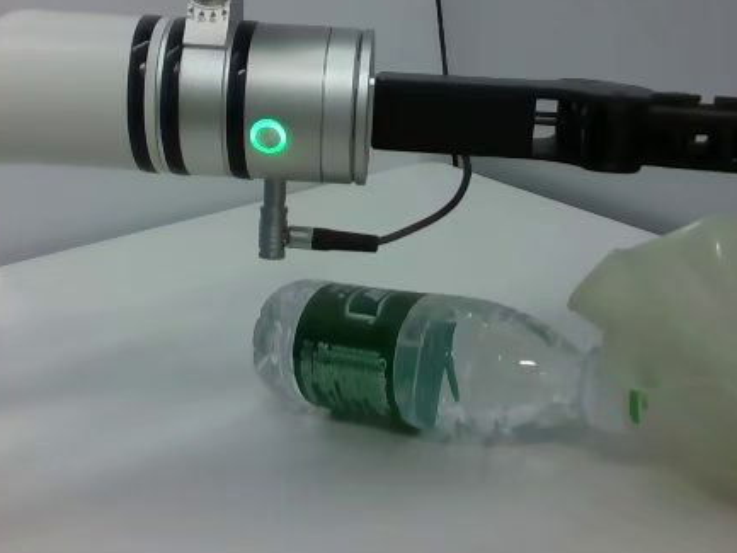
**Question:** In this picture, how far from the camera is pixel <336, 429>?
**Answer:** approx. 48.2 cm

**Question:** Work out how much farther pixel <239, 191> lies from the camera than pixel <632, 439> does.
**Answer:** approx. 41.6 cm

**Question:** For pixel <109, 63> and pixel <50, 484>, whose distance to the camera is larger?
**Answer:** pixel <50, 484>

**Question:** What is the depth value of pixel <157, 160>?
**Answer:** approx. 36.8 cm

**Question:** Estimate how far from the lens pixel <545, 303> is.
**Answer:** approx. 58.9 cm

**Question:** How far off is pixel <109, 63> from pixel <157, 160>?
**Answer:** approx. 3.7 cm

